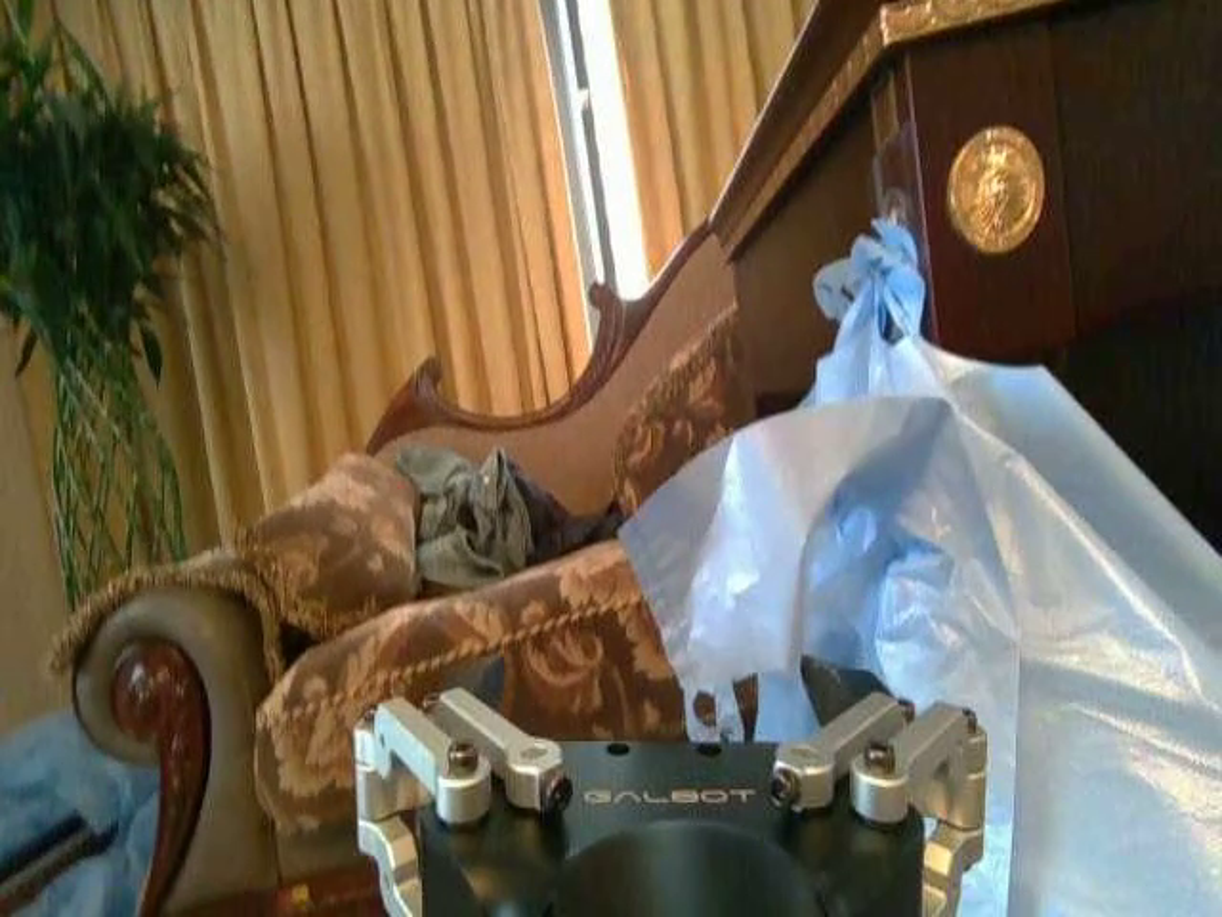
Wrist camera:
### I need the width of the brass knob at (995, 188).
1.7 inches

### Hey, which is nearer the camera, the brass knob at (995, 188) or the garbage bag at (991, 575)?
The garbage bag

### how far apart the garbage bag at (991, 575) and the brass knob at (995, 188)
5.5 inches

